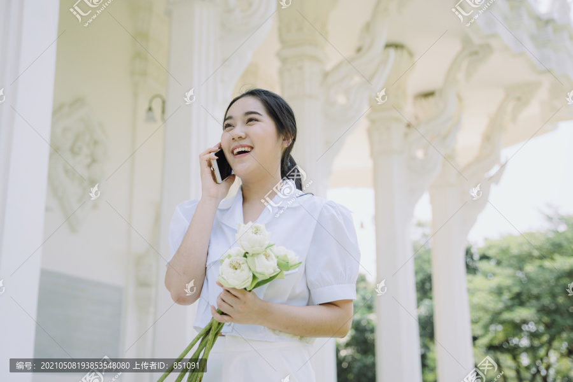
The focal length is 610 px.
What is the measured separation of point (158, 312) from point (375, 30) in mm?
3713

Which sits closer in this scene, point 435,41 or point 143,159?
point 143,159

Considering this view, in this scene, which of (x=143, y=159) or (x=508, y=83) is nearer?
(x=143, y=159)

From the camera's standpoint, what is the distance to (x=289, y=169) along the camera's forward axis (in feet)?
7.39

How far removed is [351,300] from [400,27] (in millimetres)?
6229

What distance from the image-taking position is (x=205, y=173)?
6.78ft

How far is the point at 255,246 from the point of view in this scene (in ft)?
5.03

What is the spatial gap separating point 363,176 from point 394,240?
585 cm

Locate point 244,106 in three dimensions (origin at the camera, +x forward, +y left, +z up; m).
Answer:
(2.06, 0.14, 0.29)

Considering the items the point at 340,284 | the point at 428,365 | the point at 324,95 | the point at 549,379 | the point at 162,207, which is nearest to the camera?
the point at 340,284

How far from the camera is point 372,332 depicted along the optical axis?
59.9 ft

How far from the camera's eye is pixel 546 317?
49.3ft

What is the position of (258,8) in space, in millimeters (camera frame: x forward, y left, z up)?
(3619, 167, 1076)

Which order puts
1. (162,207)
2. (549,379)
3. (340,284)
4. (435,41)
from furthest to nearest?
(549,379) → (435,41) → (162,207) → (340,284)

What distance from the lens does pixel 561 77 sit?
754 centimetres

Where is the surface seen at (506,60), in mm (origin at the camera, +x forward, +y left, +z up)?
(8211, -2945, 1752)

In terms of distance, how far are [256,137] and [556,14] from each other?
22.6 feet

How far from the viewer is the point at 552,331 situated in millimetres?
14742

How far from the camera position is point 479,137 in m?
11.1

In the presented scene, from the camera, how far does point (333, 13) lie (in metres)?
7.08

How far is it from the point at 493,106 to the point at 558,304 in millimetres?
7374

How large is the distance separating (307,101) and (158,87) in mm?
1888

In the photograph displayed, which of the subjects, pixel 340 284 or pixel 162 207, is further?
pixel 162 207
